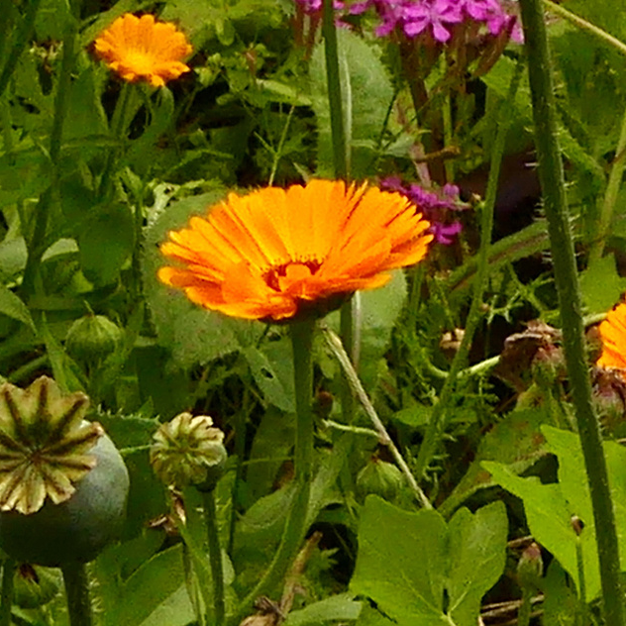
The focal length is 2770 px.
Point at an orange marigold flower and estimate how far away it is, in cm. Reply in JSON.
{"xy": [294, 250], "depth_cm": 71.7}
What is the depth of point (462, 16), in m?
1.01
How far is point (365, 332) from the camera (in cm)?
88.8
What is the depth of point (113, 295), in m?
0.93
